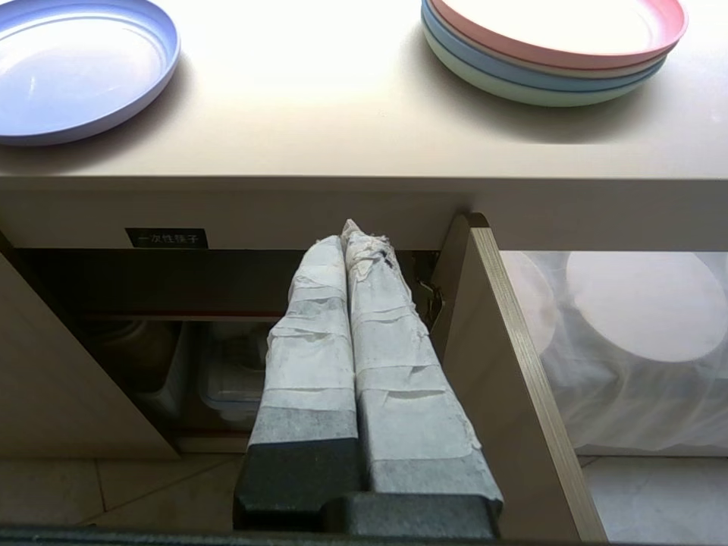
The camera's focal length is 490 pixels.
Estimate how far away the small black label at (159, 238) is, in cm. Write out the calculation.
Actual span ≈ 6.4 cm
Edges: (129, 238), (206, 238)
Span in pixels = 206 − 129 = 77 px
Distance from the camera = focal length × actual span ÷ span in pixels = 490 × 6.4 ÷ 77 = 40.7 cm
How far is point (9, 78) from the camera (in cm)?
38.8
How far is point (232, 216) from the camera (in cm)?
37.9
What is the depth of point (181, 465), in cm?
107.2
